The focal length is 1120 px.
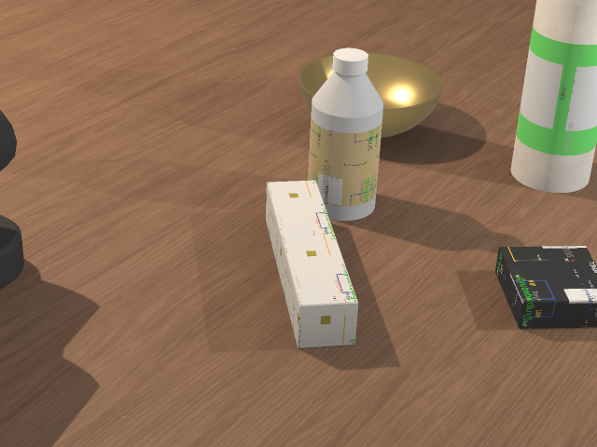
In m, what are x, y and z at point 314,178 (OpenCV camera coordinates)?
(0.015, -0.040, 0.997)

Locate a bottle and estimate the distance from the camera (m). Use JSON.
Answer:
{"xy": [346, 138], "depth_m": 0.962}

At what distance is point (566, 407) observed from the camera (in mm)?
792

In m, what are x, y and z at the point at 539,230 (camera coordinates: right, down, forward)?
(0.216, 0.006, 1.003)

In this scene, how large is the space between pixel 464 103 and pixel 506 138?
0.293 ft

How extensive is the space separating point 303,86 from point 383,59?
4.99 inches

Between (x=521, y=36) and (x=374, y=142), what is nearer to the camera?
(x=374, y=142)

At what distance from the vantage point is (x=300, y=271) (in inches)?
33.76

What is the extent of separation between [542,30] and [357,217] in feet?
0.77

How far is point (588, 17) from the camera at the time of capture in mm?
975

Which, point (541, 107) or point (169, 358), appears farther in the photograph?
point (541, 107)

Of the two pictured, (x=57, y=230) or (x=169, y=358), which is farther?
(x=57, y=230)

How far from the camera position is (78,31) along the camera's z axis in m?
1.38

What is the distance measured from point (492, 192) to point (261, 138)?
0.794ft

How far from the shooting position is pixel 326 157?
977 millimetres

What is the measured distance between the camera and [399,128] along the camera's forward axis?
43.93 inches

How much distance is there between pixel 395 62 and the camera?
47.72 inches

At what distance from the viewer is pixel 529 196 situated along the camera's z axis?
1056 mm
